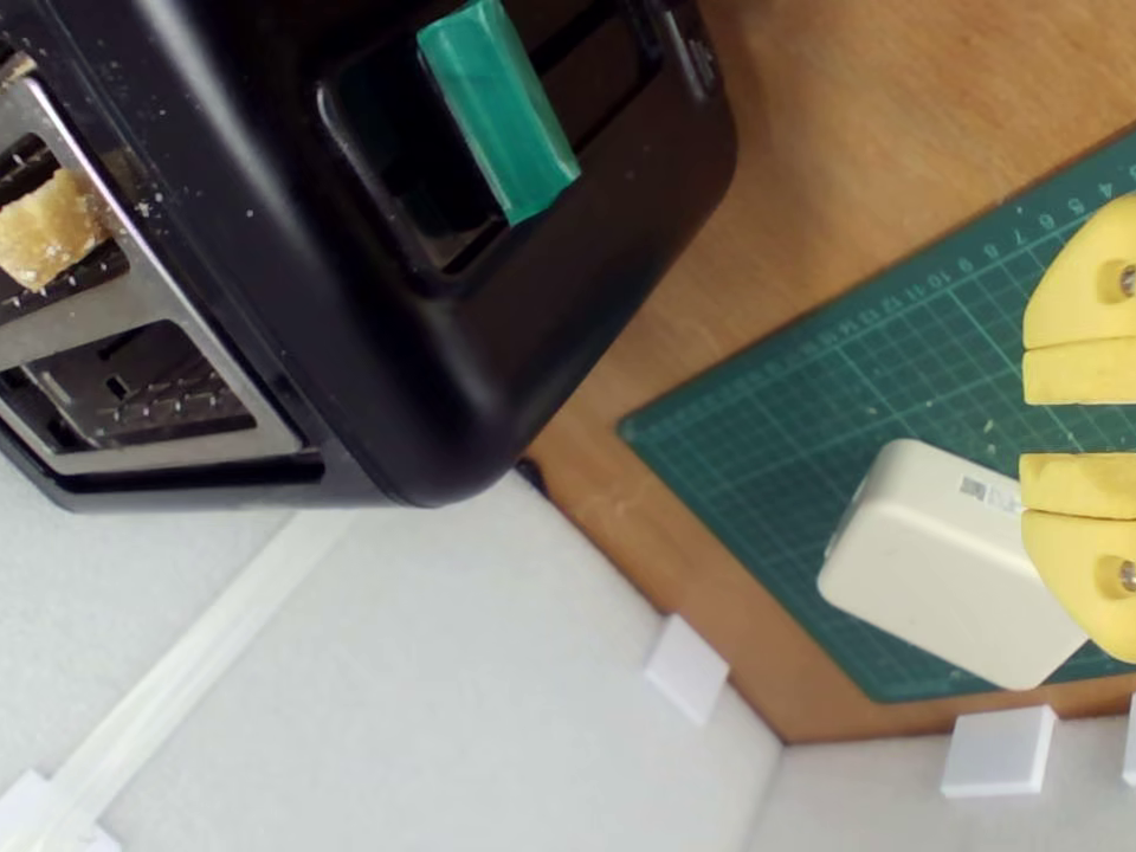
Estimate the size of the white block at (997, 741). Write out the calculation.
Physical span ≈ 6.7 cm
Edges: (996, 711), (1000, 795)
Apparent span = √((1000 - 996)² + (795 - 711)²) = 84 px
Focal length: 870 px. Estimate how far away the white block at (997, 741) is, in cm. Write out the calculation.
Depth = focal length × physical span / apparent span = 870 × 6.7 / 84 = 69.4 cm
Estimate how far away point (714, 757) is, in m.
0.819
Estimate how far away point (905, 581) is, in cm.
56.1
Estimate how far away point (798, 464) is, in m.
0.628
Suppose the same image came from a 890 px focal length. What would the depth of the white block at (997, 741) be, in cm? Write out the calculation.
Depth = focal length × physical span / apparent span = 890 × 6.7 / 84 = 71.0 cm
